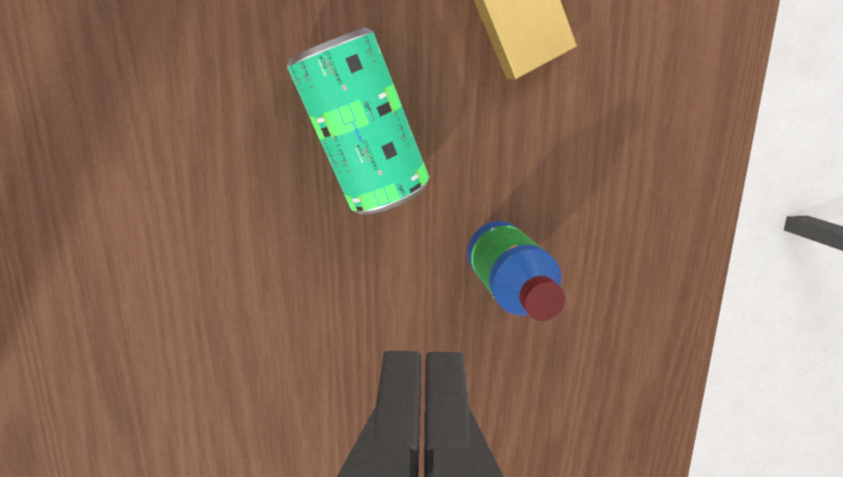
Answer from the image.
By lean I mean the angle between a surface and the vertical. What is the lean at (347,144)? 62 degrees
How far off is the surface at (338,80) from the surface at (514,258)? 179 millimeters
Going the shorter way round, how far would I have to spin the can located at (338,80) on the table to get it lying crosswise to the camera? 69 degrees
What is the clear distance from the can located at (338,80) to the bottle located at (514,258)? 74 millimeters
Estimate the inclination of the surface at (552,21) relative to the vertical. 90 degrees
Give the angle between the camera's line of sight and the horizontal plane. 70 degrees
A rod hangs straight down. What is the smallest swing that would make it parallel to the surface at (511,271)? 33 degrees
